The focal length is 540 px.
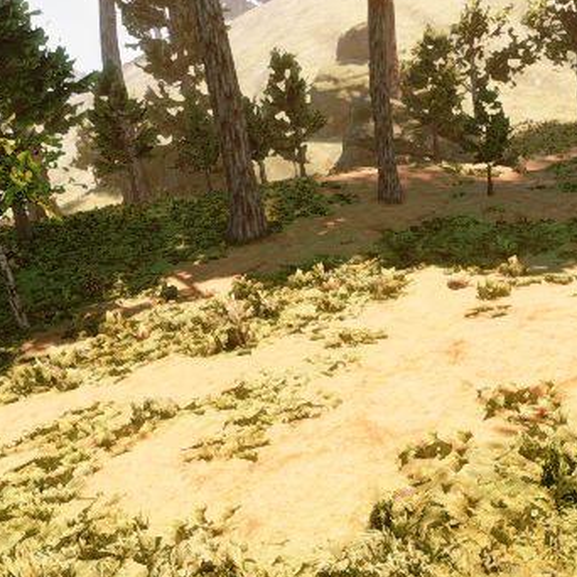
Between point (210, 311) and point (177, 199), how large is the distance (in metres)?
10.1

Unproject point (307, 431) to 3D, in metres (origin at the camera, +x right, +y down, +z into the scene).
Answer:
(0.22, 1.50, 5.69)

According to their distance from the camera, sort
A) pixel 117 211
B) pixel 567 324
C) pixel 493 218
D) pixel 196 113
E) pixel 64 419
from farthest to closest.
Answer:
pixel 196 113 → pixel 117 211 → pixel 493 218 → pixel 64 419 → pixel 567 324

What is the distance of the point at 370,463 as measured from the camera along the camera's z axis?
477cm

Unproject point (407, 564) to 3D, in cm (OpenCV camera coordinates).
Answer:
(75, 172, 336)

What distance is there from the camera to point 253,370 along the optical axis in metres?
8.18

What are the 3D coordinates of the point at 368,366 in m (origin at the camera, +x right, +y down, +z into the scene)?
(1.09, 1.05, 7.21)

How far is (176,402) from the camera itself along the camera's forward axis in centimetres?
750

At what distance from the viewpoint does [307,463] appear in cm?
503

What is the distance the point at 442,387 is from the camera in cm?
600

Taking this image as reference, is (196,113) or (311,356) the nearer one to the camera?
(311,356)

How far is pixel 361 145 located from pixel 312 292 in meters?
20.0

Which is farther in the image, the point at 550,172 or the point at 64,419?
the point at 550,172

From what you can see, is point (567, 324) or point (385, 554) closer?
point (385, 554)

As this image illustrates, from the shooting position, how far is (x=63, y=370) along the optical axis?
1027 cm

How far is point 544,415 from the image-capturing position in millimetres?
4779

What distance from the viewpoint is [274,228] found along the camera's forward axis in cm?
1701

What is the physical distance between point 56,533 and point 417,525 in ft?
10.1

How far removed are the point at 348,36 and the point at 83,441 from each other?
5344 cm

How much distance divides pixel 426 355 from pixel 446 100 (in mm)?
20424

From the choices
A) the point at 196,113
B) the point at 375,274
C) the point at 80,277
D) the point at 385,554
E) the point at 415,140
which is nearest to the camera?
the point at 385,554

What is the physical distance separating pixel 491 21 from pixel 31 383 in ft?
103

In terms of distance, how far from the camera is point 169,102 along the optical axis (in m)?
39.0
